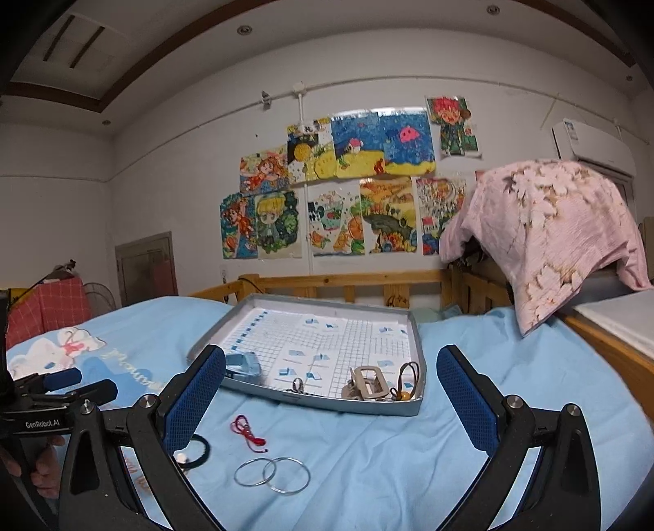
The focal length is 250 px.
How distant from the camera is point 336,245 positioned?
1.239 m

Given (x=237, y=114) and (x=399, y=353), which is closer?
(x=399, y=353)

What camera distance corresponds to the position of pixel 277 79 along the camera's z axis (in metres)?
1.173

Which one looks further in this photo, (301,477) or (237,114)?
(237,114)

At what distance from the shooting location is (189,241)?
1.463 meters

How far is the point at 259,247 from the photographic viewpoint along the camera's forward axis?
1339mm

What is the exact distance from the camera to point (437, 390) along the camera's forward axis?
0.981 ft

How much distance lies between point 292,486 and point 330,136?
135.0cm

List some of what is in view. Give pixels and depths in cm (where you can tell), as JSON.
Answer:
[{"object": "red cord", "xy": [249, 433]}, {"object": "blue bedsheet", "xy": [436, 449], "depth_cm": 18.7}, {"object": "grey tray", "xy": [420, 368], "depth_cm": 33.3}]

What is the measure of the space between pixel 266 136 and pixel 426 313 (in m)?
1.247

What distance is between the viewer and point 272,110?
1212mm

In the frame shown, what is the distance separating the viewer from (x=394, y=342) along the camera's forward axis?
0.432 meters

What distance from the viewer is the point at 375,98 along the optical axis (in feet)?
3.527

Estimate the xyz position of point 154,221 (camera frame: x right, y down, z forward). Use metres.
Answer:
(-1.318, -0.409, 1.535)

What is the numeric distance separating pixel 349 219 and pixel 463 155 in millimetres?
681

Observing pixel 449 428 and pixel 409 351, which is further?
pixel 409 351

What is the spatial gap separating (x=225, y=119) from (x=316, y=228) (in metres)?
0.977

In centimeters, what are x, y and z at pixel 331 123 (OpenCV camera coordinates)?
(1.0, -79.7, 115.1)
